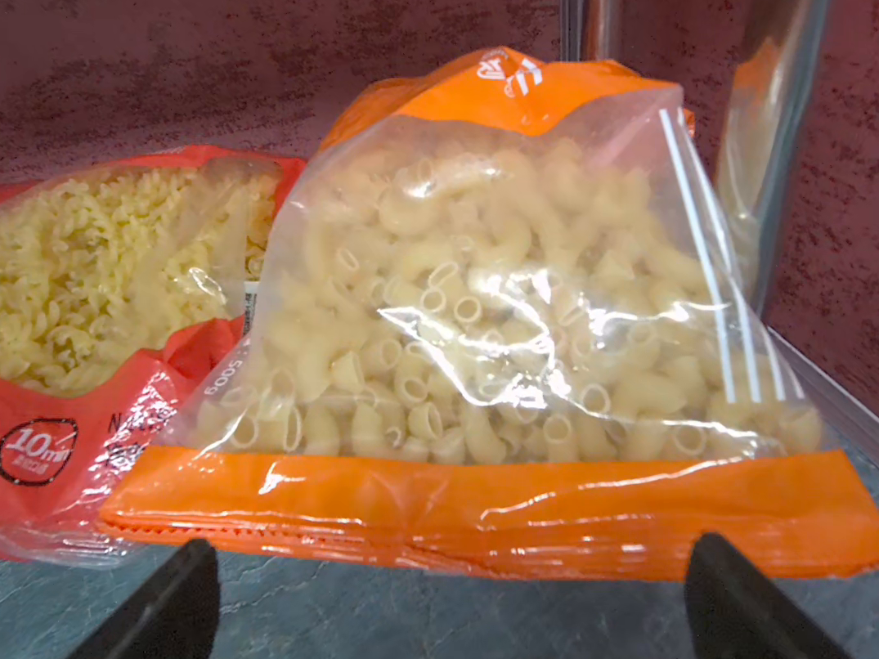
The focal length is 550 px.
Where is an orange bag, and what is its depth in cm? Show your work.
Location: (500, 299)
Opposite edges: (489, 576), (541, 62)
Span in the image = √((541 − 489)² + (576 − 62)²) = 517 px
Real span ≈ 15.3 cm
Distance = focal length × real span ÷ span in the image = 550 × 15.3 ÷ 517 = 16.3 cm
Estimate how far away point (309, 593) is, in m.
0.216
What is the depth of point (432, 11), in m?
0.453
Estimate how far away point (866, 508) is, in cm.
13.1
